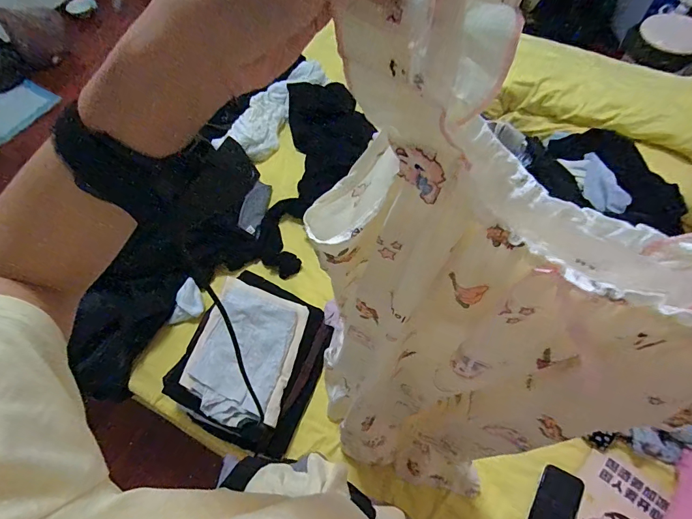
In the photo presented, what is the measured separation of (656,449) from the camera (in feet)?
2.803

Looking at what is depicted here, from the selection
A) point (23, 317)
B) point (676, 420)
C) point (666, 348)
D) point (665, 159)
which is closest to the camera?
point (23, 317)

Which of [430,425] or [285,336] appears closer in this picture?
[430,425]

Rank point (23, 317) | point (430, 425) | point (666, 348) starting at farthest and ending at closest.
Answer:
1. point (430, 425)
2. point (666, 348)
3. point (23, 317)

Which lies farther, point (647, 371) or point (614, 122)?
point (614, 122)

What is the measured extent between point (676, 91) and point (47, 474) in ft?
4.819

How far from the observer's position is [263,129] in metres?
1.284

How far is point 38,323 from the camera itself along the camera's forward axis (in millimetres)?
219

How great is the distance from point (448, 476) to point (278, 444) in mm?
367

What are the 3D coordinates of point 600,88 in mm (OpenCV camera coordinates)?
(654, -440, 1087)

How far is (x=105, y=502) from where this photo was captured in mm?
214

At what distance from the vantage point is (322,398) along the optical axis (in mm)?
904

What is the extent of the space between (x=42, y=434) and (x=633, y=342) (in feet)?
1.115

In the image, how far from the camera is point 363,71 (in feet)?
0.658

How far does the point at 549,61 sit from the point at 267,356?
1163 millimetres

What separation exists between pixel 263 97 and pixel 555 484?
1.323 metres

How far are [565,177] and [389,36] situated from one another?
0.982 m

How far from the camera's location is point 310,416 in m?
0.890

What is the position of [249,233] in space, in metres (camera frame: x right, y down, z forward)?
(-0.275, -0.073, 1.096)

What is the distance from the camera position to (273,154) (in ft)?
4.290

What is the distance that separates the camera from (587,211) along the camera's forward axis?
0.825ft

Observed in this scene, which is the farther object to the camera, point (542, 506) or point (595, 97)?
point (595, 97)

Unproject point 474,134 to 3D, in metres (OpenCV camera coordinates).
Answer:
(0.076, -0.075, 0.246)
